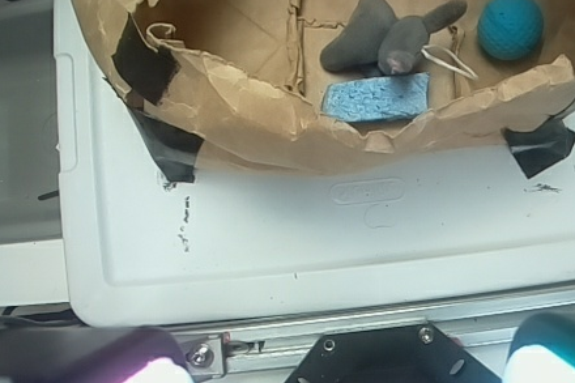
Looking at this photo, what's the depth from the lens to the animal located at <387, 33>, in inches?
10.3 inches
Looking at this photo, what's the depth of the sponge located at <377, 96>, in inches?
10.6 inches
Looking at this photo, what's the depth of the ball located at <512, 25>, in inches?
10.2 inches
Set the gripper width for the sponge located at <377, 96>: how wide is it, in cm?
2.9 centimetres
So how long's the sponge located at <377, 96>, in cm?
6.7 centimetres
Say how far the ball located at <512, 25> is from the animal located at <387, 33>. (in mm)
77 millimetres
